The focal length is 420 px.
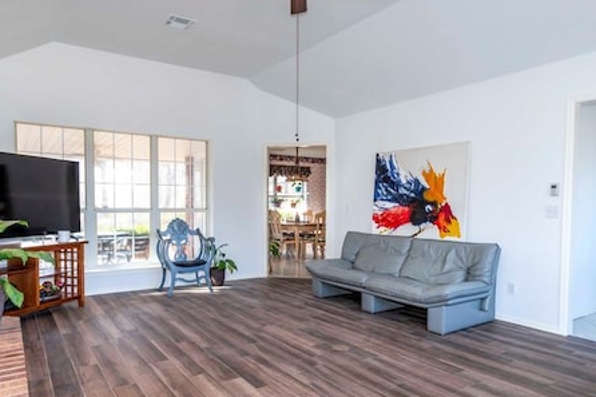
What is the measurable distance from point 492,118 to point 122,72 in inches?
181

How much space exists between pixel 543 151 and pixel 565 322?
1.62 m

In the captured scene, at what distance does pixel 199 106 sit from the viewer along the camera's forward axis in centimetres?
616

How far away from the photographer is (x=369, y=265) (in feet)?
17.0

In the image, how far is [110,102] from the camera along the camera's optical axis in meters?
5.45

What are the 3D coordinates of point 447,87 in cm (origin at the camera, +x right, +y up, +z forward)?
(173, 129, 491)

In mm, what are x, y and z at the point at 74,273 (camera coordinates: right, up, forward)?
(-2628, -881, 4805)

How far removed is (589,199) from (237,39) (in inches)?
168

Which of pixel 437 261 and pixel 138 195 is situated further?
pixel 138 195

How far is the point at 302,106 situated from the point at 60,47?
3.37m

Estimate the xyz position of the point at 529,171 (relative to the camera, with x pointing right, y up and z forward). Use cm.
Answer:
(230, 26, 417)

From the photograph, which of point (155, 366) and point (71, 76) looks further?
point (71, 76)

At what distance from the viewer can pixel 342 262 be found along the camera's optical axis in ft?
18.0

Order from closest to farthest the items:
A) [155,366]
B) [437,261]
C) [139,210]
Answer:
1. [155,366]
2. [437,261]
3. [139,210]

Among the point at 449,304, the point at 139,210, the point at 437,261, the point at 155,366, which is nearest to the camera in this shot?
the point at 155,366

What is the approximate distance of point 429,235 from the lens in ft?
16.6

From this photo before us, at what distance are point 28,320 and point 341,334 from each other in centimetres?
318

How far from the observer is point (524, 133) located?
13.9ft

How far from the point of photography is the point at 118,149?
5.61m

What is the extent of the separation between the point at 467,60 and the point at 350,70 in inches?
55.1

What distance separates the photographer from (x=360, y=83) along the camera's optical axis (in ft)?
17.8

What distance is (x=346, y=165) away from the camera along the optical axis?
637 cm

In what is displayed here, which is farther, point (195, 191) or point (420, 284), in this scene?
point (195, 191)
